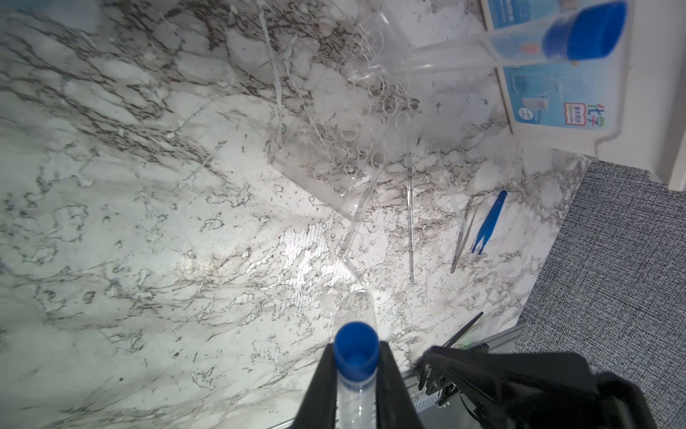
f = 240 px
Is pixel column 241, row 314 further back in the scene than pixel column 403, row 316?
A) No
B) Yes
A) No
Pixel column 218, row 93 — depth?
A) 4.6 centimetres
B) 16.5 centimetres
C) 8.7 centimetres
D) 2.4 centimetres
B) 16.5 centimetres
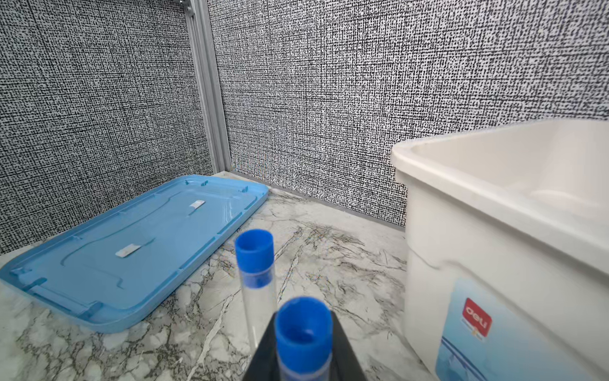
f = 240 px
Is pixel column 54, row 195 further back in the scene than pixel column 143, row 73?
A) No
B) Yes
A) No
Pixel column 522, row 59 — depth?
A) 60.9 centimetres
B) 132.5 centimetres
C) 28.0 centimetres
C) 28.0 centimetres
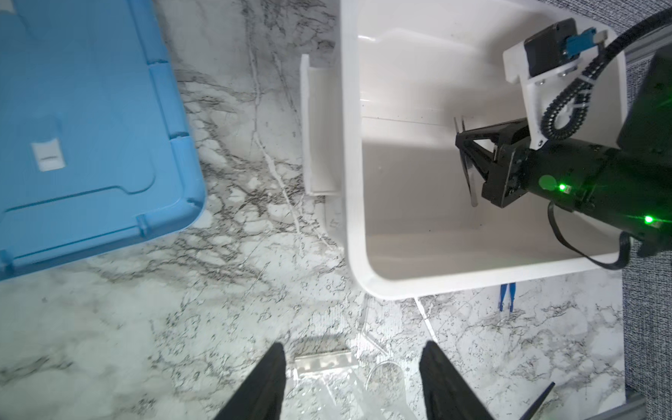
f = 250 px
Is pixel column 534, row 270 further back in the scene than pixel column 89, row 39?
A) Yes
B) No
B) No
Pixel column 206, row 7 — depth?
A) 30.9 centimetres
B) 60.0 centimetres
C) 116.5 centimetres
A) 30.9 centimetres
